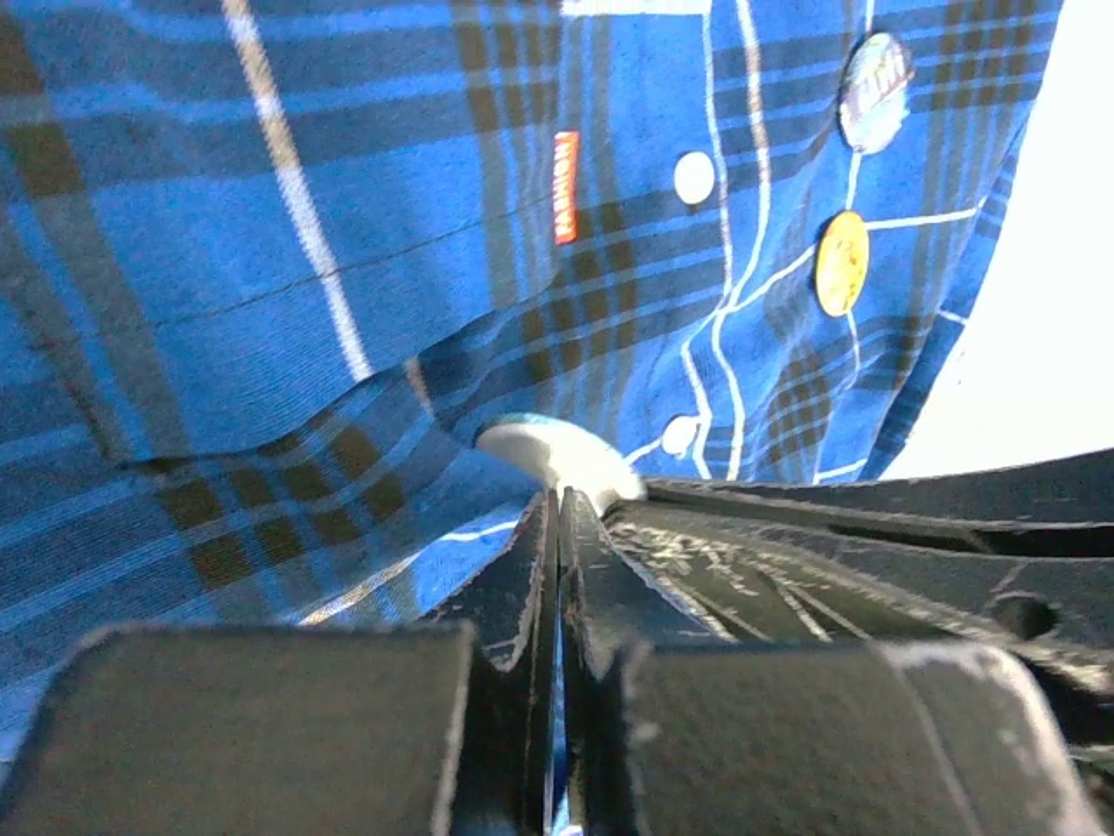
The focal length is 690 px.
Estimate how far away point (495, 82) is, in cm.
13.2
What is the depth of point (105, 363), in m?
0.10
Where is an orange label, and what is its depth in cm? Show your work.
Location: (564, 185)
Edges: (563, 244), (567, 131)
Span in the image = √((567 − 563)² + (244 − 131)²) = 113 px
Real span ≈ 2.6 cm
Distance from the camera = focal length × real span / span in the image = 690 × 2.6 / 113 = 15.9 cm
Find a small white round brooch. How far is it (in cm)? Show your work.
Location: (545, 457)
Edges: (501, 419), (626, 498)
Span in the image = √((626 − 501)² + (498 − 419)²) = 148 px
Real span ≈ 3.2 cm
Distance from the camera = focal length × real span / span in the image = 690 × 3.2 / 148 = 14.9 cm
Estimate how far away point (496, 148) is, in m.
0.14
